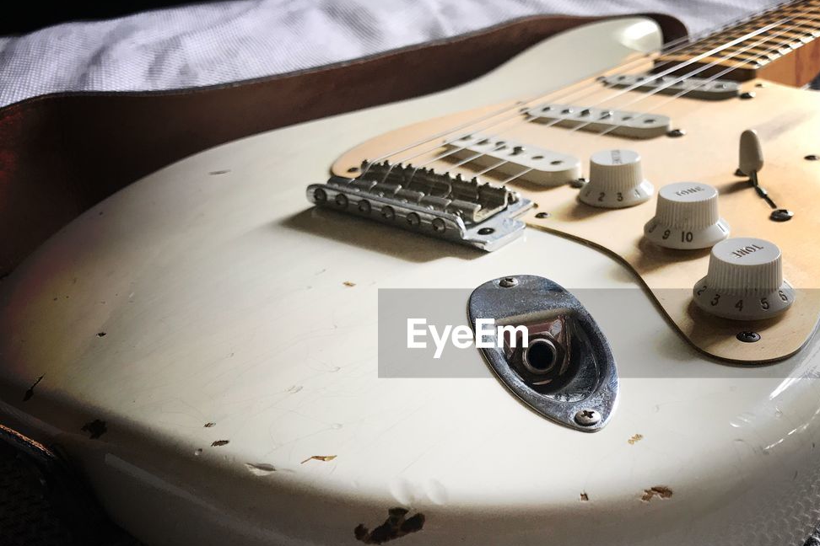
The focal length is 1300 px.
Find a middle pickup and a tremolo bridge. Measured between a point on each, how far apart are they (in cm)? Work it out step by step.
Middle pickup: pixel (601, 120), depth ≈ 52.0 cm
Tremolo bridge: pixel (427, 202), depth ≈ 44.5 cm
Difference across the image ≈ 7.5 cm
Depth difference = 52.0 − 44.5 = 7.5 cm
Distance = √(difference across the image² + depth difference²) = √(7.5² + 7.5²) = 10.6 cm
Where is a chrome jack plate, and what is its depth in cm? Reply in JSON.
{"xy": [548, 350], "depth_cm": 37.9}
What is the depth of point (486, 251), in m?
0.42
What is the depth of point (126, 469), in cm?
35.9
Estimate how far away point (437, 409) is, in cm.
35.2
